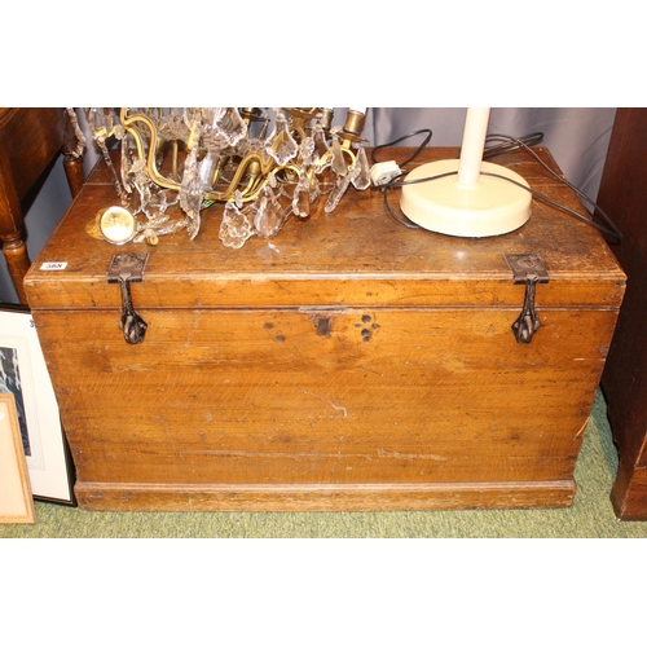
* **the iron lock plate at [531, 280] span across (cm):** 5
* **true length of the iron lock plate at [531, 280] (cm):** 14
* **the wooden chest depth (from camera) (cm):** 181
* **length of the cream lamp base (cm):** 21
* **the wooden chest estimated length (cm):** 91
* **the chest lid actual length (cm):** 91
